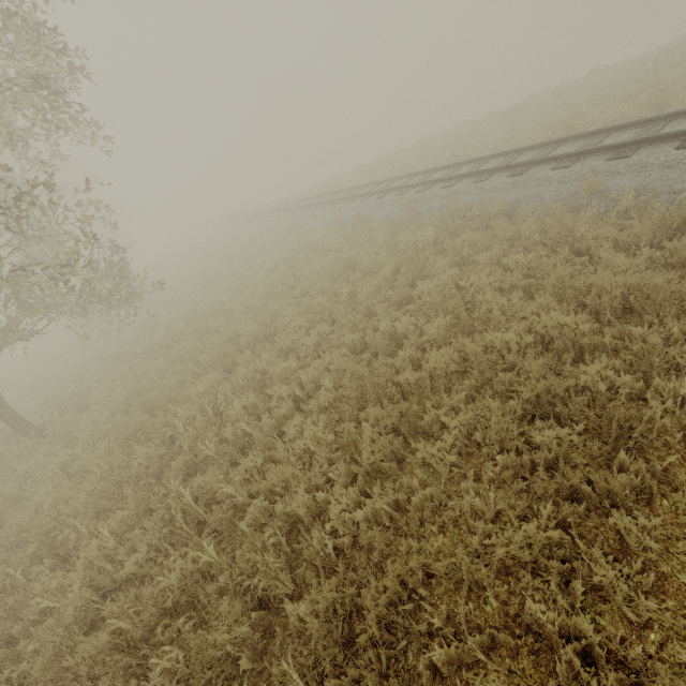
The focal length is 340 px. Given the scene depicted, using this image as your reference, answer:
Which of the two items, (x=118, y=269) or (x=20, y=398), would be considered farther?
(x=20, y=398)

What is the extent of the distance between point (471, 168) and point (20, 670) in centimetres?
1521

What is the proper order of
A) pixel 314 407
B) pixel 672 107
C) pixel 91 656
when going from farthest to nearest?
pixel 672 107 → pixel 314 407 → pixel 91 656

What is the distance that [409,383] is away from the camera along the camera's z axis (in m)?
5.66

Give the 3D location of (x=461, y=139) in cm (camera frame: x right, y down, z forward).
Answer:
(660, -1132, 1911)

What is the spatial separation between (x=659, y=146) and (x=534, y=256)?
4063mm

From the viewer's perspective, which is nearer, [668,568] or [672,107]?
[668,568]

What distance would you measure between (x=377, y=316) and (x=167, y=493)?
498 centimetres

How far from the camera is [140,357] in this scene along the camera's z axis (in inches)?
479

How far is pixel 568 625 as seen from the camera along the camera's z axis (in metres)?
2.58

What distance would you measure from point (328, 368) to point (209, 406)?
243cm

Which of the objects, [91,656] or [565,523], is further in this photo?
[91,656]

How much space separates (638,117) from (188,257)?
26.6 m

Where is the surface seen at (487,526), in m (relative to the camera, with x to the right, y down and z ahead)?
(1.42, 1.81, 3.37)

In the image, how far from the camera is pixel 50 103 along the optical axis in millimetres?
6992

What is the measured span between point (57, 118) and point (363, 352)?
7.64 meters

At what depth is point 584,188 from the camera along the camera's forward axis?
23.9 feet

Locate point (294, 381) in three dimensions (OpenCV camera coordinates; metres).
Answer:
(-0.97, 0.76, 6.82)

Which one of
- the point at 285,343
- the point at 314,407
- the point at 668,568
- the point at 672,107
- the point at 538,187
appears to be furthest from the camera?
the point at 672,107

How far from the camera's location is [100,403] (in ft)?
31.1

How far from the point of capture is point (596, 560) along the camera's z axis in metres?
2.84

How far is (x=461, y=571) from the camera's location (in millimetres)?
3160
